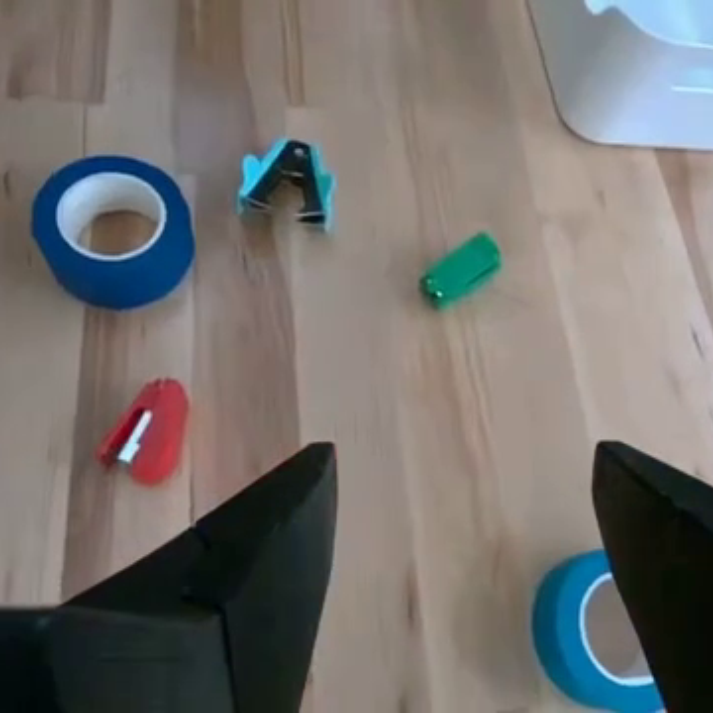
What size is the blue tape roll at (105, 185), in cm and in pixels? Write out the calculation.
Physical size ≈ 6.7 cm
Opposite edges: (81, 161), (151, 302)
Apparent size = √((151 - 81)² + (302 - 161)²) = 157 px
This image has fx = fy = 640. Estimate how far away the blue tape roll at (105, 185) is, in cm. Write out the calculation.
Distance from the camera = focal length · physical size / apparent size = 640 · 6.7 / 157 = 27.3 cm
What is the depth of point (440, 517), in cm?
27.2
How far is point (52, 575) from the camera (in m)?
0.230
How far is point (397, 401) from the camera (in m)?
0.288
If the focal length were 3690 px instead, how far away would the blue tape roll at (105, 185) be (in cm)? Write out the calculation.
Distance from the camera = focal length · physical size / apparent size = 3690 · 6.7 / 157 = 157.5 cm
